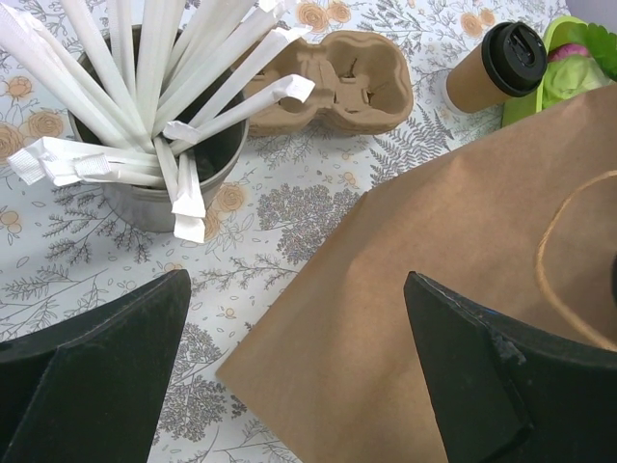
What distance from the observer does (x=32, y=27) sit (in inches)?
6.72

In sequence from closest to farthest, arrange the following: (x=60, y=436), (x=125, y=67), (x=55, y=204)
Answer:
(x=60, y=436) < (x=125, y=67) < (x=55, y=204)

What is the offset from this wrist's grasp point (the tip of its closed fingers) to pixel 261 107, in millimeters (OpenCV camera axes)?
(-22, -95, 78)

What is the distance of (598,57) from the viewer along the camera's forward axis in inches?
17.68

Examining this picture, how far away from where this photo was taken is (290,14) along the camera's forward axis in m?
0.446

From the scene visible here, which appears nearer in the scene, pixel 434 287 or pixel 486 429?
pixel 486 429

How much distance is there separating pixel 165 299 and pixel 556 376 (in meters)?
0.106

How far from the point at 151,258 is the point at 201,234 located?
7.97 inches

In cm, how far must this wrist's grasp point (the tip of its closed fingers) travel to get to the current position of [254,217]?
25.2

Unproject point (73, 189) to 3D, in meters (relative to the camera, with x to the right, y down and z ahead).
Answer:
(-0.205, -0.041, 0.338)

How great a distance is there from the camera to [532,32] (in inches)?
17.15

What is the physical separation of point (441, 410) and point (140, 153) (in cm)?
22.2

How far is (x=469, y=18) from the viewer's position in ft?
1.823

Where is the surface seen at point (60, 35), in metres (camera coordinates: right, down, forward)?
(-0.227, -0.188, 0.352)

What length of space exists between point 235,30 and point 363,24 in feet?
1.069

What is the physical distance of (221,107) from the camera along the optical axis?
0.251 metres

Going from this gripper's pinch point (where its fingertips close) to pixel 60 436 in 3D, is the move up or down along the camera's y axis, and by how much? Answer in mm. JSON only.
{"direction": "down", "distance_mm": 21}

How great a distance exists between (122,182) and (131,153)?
3.1 centimetres

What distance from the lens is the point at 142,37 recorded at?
0.738 feet

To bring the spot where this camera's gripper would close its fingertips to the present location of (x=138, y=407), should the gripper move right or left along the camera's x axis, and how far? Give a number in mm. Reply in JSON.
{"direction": "left", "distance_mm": 44}

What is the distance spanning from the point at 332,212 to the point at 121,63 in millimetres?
259

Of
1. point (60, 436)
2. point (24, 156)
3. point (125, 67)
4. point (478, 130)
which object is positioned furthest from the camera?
point (478, 130)

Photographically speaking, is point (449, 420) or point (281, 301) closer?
point (449, 420)

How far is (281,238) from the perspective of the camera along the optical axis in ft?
1.319

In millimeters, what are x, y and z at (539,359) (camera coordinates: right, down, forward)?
(43, 22, 67)

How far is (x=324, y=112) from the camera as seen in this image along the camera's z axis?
377 millimetres

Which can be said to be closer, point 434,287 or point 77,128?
point 434,287
